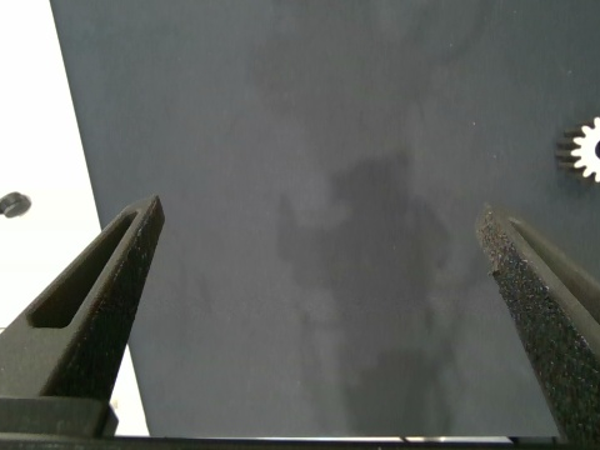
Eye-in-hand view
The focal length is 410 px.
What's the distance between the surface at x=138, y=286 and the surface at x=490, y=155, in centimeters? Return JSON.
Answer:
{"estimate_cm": 27.9}
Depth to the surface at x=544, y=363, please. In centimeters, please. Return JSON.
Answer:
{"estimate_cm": 9.3}
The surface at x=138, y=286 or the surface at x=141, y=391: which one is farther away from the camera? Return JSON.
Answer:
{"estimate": "surface at x=141, y=391"}
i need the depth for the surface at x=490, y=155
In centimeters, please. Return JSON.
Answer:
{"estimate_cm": 30.3}
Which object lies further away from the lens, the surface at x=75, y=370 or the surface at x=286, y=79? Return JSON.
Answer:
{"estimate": "surface at x=286, y=79"}
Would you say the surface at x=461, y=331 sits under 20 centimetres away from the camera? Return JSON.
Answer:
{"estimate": false}
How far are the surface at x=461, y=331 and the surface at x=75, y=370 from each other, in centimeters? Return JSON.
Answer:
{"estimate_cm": 31.5}
